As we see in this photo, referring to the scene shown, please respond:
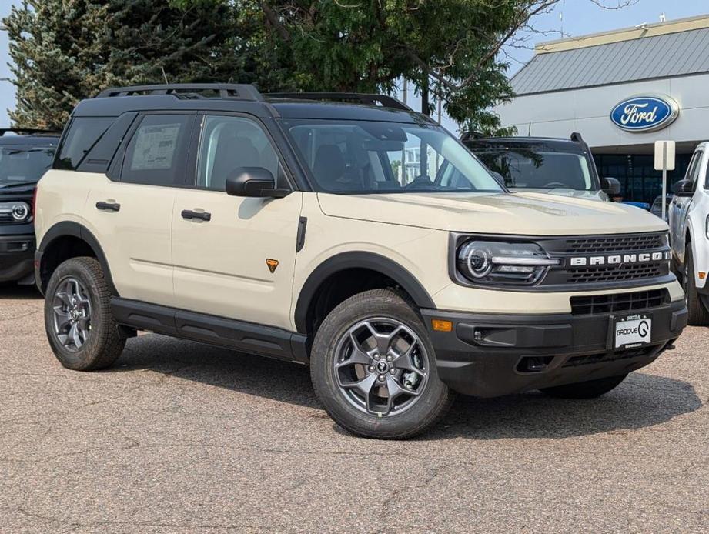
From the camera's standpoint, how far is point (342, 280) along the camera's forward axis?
614 centimetres

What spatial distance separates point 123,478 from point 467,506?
1588 millimetres

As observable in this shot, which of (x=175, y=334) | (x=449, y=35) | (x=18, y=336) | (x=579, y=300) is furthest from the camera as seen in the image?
(x=449, y=35)

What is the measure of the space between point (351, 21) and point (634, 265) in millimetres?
13886

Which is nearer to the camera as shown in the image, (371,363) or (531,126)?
(371,363)

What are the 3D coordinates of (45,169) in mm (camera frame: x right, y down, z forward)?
(-3719, -1170, 13086)

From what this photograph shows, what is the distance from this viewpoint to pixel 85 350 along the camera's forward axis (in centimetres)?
755

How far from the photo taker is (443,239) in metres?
5.44

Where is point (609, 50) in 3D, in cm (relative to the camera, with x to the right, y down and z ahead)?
(1065, -906, 4550)

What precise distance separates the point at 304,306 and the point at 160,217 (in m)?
1.38

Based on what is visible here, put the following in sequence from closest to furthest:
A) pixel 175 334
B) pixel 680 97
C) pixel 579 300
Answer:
1. pixel 579 300
2. pixel 175 334
3. pixel 680 97

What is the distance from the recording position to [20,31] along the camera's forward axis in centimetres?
2294

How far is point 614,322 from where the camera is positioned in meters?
5.56

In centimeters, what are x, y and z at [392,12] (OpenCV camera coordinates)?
(65, -439, 1880)

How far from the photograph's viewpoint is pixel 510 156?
13758 mm

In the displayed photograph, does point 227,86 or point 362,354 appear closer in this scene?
point 362,354

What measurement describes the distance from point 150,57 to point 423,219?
1850 centimetres

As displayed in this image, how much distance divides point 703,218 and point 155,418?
598 centimetres

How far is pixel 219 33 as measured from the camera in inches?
916

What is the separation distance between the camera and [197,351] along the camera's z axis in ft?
28.6

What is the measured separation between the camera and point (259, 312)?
6.32 meters

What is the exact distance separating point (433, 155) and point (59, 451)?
299cm
